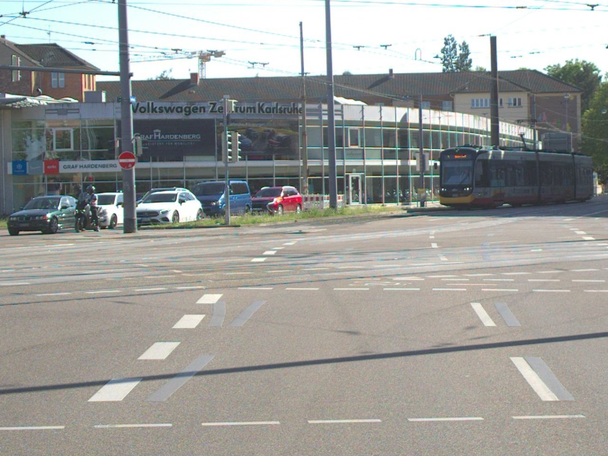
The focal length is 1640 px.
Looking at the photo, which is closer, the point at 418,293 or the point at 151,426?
the point at 151,426

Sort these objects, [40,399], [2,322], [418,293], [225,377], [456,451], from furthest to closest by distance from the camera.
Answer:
[418,293] → [2,322] → [225,377] → [40,399] → [456,451]

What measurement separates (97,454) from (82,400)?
2599 mm

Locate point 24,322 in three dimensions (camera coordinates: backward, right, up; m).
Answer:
(-18.58, -3.15, -1.05)

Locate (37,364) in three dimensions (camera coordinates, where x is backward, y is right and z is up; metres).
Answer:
(-14.69, -2.38, -1.21)

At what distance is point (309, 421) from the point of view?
11.2 meters

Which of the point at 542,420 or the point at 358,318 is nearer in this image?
the point at 542,420

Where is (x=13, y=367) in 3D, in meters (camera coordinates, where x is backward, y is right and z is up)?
(-14.53, -2.56, -1.23)

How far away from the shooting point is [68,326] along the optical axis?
18.1 meters

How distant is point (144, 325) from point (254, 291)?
15.5 feet

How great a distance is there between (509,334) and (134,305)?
215 inches

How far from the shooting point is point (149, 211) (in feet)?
180

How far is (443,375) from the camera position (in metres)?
13.7

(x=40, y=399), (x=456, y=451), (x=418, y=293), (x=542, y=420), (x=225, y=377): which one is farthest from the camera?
(x=418, y=293)

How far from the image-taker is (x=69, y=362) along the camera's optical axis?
1489cm

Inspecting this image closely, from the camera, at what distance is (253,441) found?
1019cm

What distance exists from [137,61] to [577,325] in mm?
38430

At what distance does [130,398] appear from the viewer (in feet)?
40.5

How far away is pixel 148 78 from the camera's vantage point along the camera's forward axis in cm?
5543

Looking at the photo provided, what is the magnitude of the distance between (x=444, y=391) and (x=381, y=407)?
3.38ft

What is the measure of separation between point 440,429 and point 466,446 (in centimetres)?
80

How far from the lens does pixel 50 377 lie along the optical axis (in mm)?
13668

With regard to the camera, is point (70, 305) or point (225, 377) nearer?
point (225, 377)
